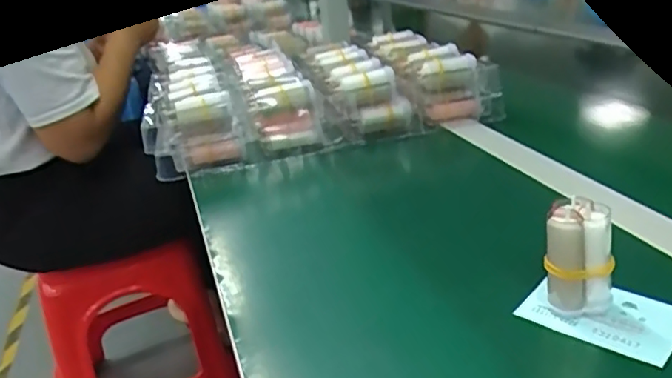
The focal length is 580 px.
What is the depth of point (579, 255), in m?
0.334
